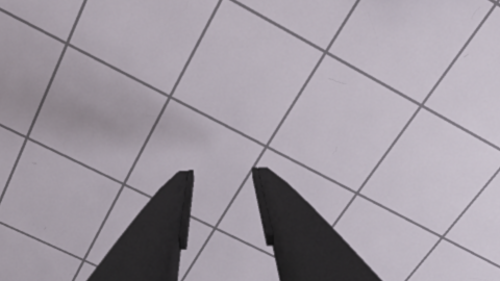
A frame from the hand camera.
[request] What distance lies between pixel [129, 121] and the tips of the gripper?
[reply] ~1.8 in
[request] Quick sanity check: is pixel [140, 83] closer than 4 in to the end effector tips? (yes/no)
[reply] yes
